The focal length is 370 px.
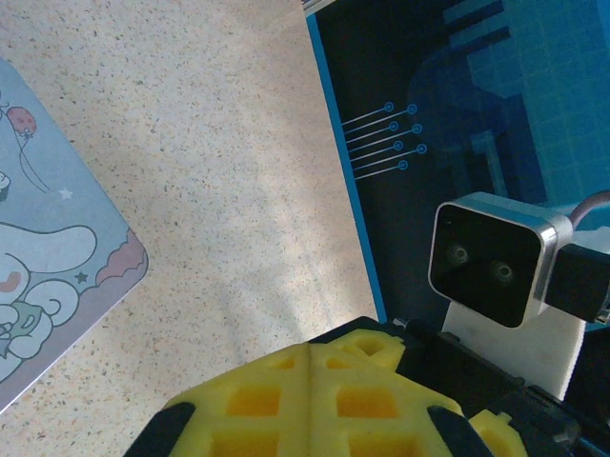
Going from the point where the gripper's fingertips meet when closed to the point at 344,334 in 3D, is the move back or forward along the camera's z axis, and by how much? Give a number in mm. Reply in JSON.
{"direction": "forward", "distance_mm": 58}

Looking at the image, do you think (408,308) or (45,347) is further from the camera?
(408,308)

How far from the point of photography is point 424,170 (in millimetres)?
660

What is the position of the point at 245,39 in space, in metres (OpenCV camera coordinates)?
(-0.078, -0.248, 0.484)

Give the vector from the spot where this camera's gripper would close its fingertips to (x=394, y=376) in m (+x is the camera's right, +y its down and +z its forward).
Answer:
(0.016, -0.005, -0.020)

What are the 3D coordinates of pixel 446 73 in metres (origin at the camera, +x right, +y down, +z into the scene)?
(0.241, -0.263, 0.627)

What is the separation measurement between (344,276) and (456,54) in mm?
415

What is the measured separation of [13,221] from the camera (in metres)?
0.159

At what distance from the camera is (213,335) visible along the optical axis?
0.337m

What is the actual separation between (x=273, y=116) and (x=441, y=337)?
1.350ft

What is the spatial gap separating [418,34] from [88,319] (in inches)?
26.58

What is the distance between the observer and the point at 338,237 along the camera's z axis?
1.952ft

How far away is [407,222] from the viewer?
0.683 meters

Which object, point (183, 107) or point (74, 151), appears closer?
point (74, 151)

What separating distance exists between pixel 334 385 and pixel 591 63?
67.0 centimetres

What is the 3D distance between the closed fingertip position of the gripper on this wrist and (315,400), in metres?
0.029

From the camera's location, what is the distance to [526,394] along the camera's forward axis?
0.132m

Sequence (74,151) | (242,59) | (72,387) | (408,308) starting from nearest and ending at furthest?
(74,151), (72,387), (242,59), (408,308)

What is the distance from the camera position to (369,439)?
57mm

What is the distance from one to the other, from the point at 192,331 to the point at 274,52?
416 mm

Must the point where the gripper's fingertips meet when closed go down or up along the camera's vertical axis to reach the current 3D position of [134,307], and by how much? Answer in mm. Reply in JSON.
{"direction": "down", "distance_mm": 26}

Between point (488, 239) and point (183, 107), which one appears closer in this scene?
point (488, 239)

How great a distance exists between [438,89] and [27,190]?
0.629 meters

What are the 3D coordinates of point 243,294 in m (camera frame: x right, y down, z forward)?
(-0.063, 0.069, 0.382)

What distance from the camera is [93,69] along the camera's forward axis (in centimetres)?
29.0

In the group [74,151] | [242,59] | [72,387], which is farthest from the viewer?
[242,59]

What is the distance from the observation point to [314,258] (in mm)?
517
